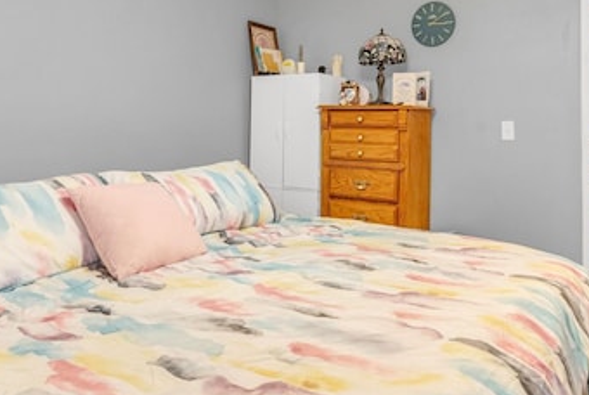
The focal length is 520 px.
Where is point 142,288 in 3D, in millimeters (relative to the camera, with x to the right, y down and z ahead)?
(-482, 280, 1689)

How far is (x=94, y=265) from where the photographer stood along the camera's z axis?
192 cm

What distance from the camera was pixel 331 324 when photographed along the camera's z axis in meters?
1.33

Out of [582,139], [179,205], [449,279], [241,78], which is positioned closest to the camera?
[449,279]

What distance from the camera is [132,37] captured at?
2965 mm

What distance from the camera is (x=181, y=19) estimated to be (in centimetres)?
327

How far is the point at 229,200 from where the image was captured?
2.48 meters

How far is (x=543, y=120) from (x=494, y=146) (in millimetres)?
331

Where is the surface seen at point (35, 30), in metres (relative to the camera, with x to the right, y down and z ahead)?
(-1.29, -0.84, 2.48)

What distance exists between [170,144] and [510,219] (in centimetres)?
221

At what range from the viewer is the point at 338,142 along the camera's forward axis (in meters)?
3.54

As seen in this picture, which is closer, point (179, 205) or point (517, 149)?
point (179, 205)

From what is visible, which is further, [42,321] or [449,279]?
[449,279]

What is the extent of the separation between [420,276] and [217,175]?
1193mm

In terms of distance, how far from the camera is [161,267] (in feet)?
6.28

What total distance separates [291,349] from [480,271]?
888 millimetres

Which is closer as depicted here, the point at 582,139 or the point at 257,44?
the point at 582,139

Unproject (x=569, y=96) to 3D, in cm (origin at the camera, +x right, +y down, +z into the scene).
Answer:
(163, -61, 307)

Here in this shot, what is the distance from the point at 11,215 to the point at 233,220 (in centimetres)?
96

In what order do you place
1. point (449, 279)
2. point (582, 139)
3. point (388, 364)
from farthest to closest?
point (582, 139) > point (449, 279) > point (388, 364)

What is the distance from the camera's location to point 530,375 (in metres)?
1.18

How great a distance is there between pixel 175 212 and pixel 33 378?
1054 millimetres

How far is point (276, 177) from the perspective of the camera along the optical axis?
3845 millimetres
